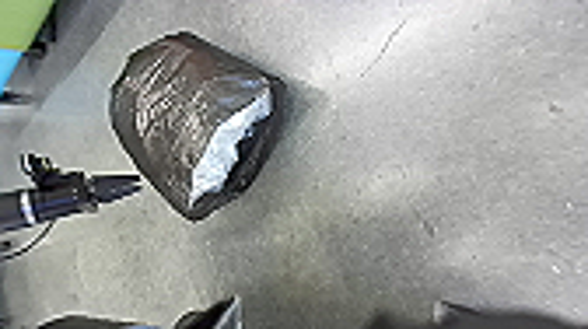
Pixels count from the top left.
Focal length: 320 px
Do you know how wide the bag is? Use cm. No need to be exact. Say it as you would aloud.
Thirty-one centimetres.
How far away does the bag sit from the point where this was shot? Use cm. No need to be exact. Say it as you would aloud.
Fifty centimetres.
